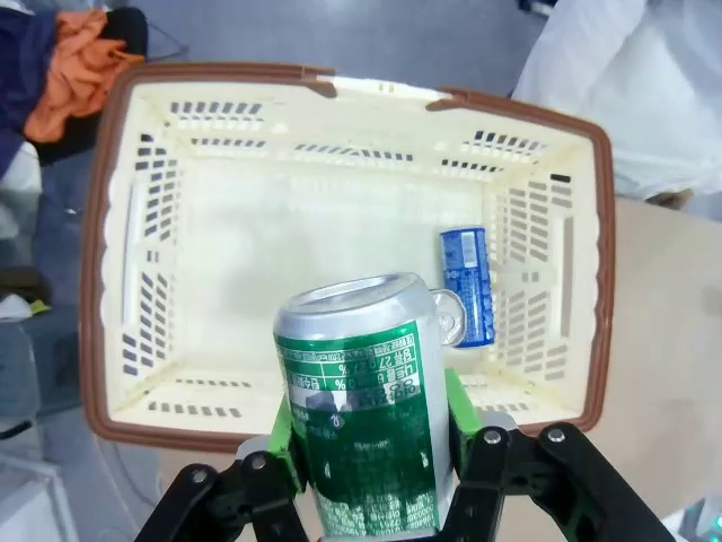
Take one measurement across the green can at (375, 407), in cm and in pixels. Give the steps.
Physical size ≈ 4.9 cm
Opposite edges: (289, 416), (447, 401)
Apparent size = √((447 - 289)² + (416 - 401)²) = 159 px
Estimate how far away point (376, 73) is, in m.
1.218
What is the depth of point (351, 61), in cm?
120.7
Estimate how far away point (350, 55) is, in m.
1.208
